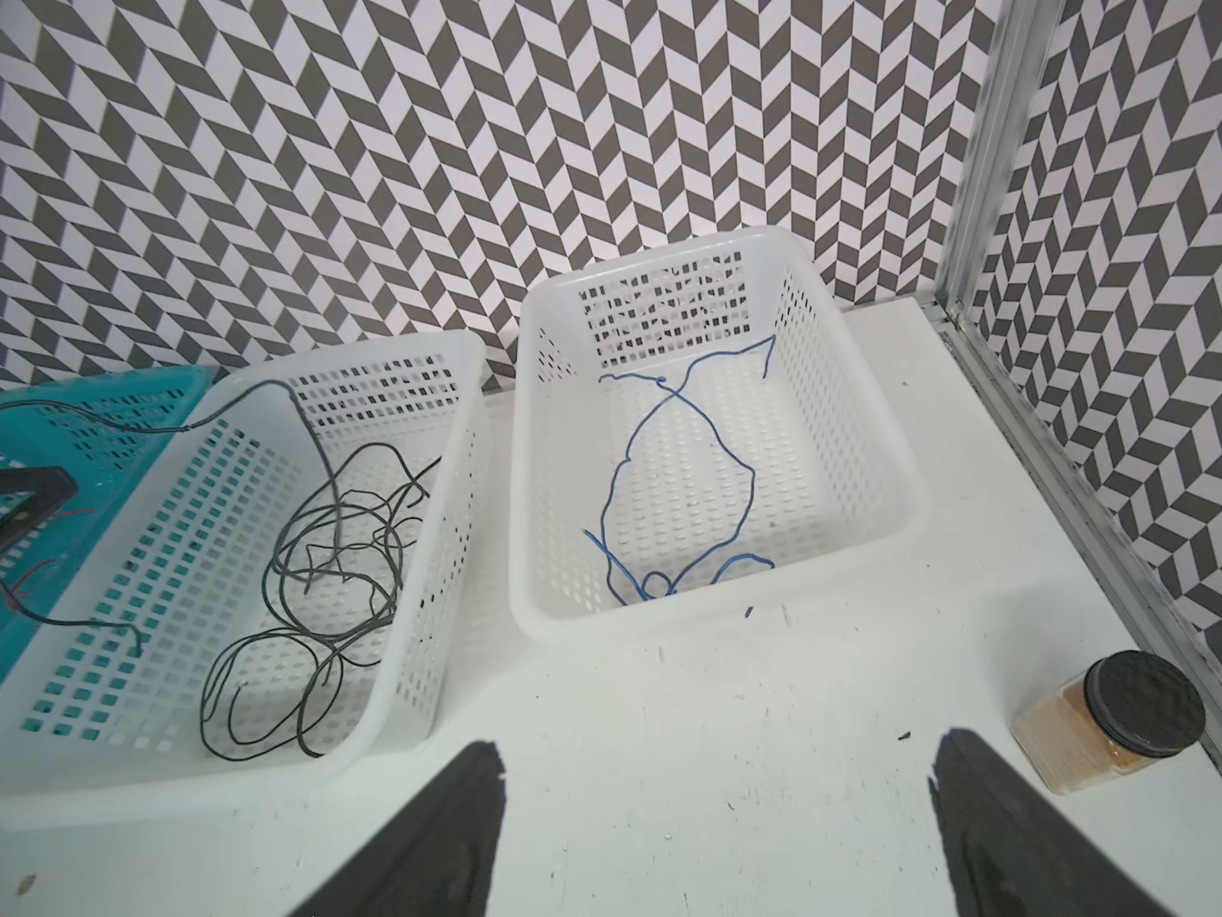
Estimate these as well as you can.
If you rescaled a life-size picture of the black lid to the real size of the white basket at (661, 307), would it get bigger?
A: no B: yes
B
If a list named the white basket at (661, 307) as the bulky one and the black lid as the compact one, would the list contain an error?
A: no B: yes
A
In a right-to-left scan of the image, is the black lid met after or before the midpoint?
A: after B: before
B
